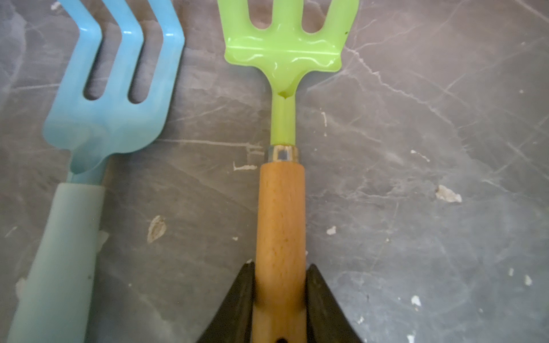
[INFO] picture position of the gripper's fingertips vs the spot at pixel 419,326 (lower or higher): higher
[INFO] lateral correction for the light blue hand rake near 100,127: left
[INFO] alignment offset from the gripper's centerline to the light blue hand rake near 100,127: 3.9 inches left, 2.3 inches up
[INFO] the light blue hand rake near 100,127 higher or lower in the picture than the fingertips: higher
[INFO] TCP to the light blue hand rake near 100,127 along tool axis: 1.7 inches
